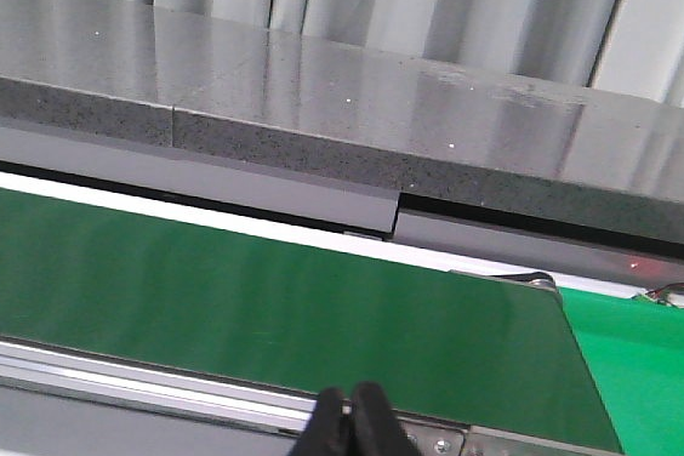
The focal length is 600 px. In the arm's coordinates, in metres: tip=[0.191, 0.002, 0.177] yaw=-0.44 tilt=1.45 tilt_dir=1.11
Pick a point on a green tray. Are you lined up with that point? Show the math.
Green tray: at (665, 417)
Where the gripper would land if it went straight down: below the picture
Error right in the picture ≈ 0.243 m
Error up in the picture ≈ 0.239 m
Picture right, in the arm's axes = (cos(yaw), sin(yaw)) = (cos(-0.44), sin(-0.44)) = (0.905, -0.426)
Picture up, in the arm's axes = (-sin(yaw), cos(yaw)) = (0.426, 0.905)
Move = error right × picture right + error up × picture up = 0.243 × (0.905, -0.426) + 0.239 × (0.426, 0.905) = (0.322, 0.113) m
Goal = tip + move = (0.191, 0.002) + (0.322, 0.113) = (0.513, 0.115) m
Length of the move = √(0.322² + 0.113²) = 0.341 m
Lined up (within 0.02 m)? 0.341 ≥ 0.02, so no
